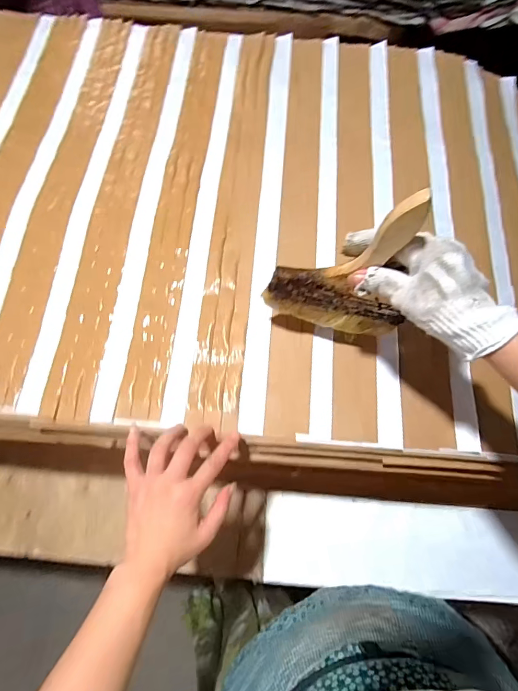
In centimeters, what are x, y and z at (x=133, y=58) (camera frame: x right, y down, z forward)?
(-21.4, -48.7, 67.5)

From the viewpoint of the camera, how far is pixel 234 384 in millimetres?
486

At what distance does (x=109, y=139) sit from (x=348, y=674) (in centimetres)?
72.5

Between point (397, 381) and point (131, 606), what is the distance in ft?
1.20

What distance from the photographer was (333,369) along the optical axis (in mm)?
491

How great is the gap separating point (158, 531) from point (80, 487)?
0.37 metres

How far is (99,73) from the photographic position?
0.66 metres

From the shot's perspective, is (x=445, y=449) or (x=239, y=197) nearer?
(x=445, y=449)

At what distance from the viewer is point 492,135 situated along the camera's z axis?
2.200ft

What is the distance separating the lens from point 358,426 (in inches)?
18.39

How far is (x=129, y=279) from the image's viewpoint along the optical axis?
530 millimetres

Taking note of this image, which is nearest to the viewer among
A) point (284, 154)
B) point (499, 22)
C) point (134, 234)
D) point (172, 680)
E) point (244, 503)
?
point (134, 234)

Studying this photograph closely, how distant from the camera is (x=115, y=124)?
0.63 meters

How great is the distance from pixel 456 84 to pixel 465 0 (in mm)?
941

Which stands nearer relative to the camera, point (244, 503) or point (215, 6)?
point (244, 503)

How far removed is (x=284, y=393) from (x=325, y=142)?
404mm

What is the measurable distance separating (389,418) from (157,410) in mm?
278

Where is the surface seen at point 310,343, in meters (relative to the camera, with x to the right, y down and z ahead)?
(0.065, -0.002, 0.505)

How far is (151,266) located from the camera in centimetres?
53.5

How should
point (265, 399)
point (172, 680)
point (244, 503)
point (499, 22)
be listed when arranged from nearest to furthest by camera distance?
point (265, 399)
point (244, 503)
point (172, 680)
point (499, 22)

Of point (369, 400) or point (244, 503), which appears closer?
point (369, 400)

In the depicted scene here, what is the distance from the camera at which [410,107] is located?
659 mm

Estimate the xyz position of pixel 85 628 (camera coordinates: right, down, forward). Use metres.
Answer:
(-0.144, 0.236, 0.331)
